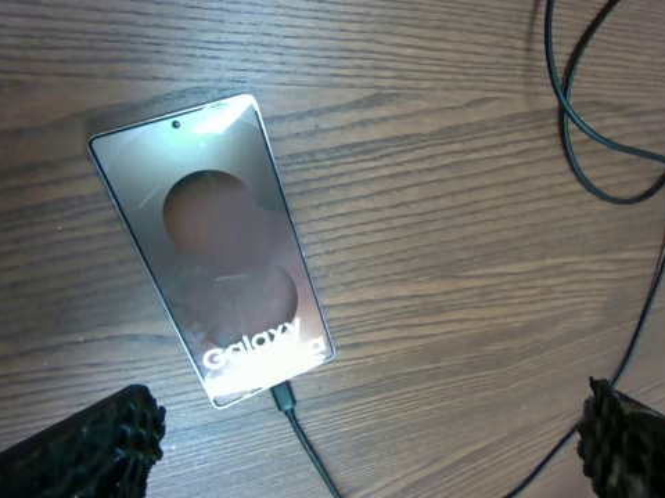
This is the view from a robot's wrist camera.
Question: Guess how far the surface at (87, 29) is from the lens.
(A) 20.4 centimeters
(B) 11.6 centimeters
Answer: A

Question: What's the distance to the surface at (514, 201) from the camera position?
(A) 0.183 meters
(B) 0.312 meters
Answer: B

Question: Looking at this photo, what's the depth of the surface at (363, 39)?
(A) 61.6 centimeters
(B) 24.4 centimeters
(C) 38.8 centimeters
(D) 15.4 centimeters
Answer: B

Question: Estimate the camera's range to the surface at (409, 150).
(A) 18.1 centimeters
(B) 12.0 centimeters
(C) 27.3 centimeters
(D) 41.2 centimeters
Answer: C

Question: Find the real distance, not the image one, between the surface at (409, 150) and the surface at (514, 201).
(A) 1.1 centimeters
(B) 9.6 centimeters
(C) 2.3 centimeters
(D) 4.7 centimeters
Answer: B

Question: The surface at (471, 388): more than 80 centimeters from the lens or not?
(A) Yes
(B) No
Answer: B

